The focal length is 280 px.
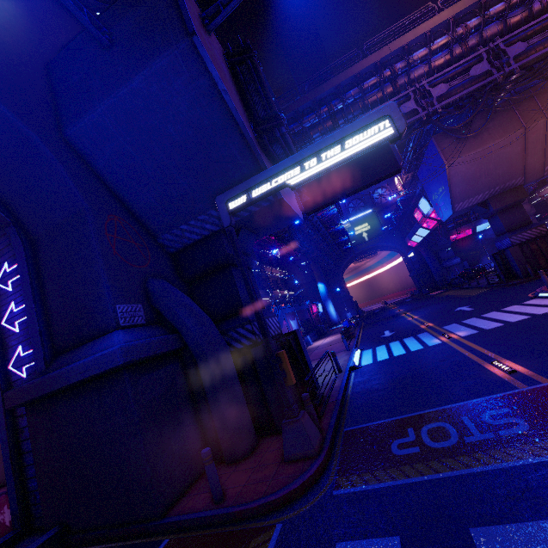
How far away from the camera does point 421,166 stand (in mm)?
27796

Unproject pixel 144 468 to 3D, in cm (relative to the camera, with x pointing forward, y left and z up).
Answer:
(637, 299, -449)

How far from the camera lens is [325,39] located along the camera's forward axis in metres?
71.1

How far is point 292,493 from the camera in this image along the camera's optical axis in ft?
18.0

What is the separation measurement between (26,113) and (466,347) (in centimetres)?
1657

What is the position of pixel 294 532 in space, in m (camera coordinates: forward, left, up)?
(4.62, -0.34, -4.33)

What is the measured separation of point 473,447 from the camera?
201 inches

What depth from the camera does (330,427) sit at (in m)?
7.72

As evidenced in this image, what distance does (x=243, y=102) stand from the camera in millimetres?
9413

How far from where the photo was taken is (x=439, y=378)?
352 inches

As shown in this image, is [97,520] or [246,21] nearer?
[97,520]

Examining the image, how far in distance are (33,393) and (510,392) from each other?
12080mm

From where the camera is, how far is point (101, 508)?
670 centimetres

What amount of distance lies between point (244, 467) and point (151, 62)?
10987 millimetres

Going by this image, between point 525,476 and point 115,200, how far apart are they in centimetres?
1190

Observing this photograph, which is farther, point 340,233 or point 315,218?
point 340,233

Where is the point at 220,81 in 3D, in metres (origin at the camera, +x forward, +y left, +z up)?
(7.50, 1.46, 5.27)

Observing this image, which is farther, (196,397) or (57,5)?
(57,5)

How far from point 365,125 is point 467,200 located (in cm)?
2339

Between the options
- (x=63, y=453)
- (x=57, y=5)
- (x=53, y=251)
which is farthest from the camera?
(x=57, y=5)

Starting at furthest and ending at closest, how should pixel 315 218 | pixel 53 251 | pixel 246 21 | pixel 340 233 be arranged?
pixel 246 21
pixel 340 233
pixel 315 218
pixel 53 251

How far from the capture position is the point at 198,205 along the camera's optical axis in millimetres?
9716

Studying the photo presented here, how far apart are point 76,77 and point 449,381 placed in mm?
14572
